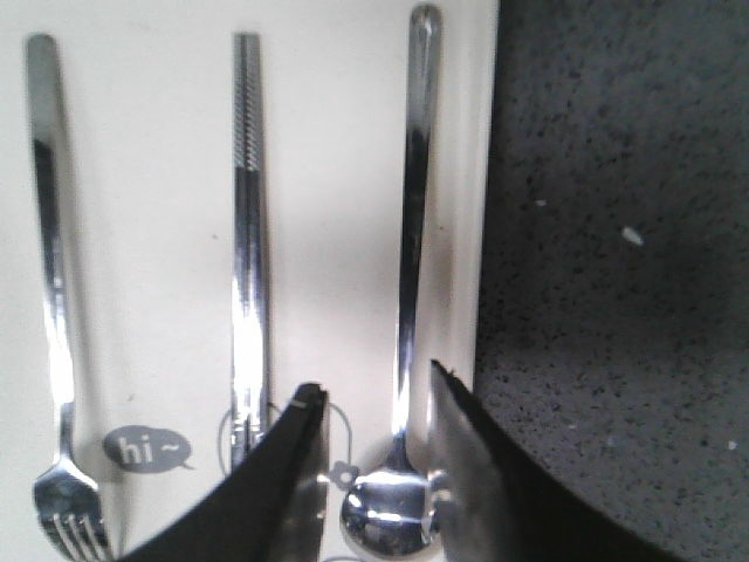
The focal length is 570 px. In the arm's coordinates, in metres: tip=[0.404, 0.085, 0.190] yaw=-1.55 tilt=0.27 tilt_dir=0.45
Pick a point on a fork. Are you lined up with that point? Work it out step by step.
Fork: at (66, 494)
Where the gripper would land: (410, 337)
Gap right in the picture ≈ -0.115 m
Gap up in the picture ≈ -0.050 m
Picture right, in the arm's axes = (cos(yaw), sin(yaw)) = (cos(-1.55), sin(-1.55)) = (0.021, -1.000)
Picture up, in the arm's axes = (-sin(yaw), cos(yaw)) = (1.000, 0.021)
Move = gap right * picture right + gap up * picture up = -0.115 * (0.021, -1.000) + (-0.050) * (1.000, 0.021) = (-0.052, 0.114) m
New position = tip + move = (0.404, 0.085) + (-0.052, 0.114) = (0.352, 0.199) m
Length of the move = sqrt((-0.052)^2 + 0.114^2) = 0.125 m
Lined up (within 0.02 m)? 0.125 >= 0.02, so no
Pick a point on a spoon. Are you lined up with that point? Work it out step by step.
Spoon: at (386, 521)
Where the gripper would land: (410, 337)
Gap right in the picture ≈ -0.010 m
Gap up in the picture ≈ -0.067 m
Picture right, in the arm's axes = (cos(yaw), sin(yaw)) = (cos(-1.55), sin(-1.55)) = (0.021, -1.000)
Picture up, in the arm's axes = (-sin(yaw), cos(yaw)) = (1.000, 0.021)
Move = gap right * picture right + gap up * picture up = -0.010 * (0.021, -1.000) + (-0.067) * (1.000, 0.021) = (-0.067, 0.009) m
New position = tip + move = (0.404, 0.085) + (-0.067, 0.009) = (0.337, 0.094) m
Length of the move = sqrt((-0.067)^2 + 0.009^2) = 0.068 m
Lined up (within 0.02 m)? 0.068 >= 0.02, so no
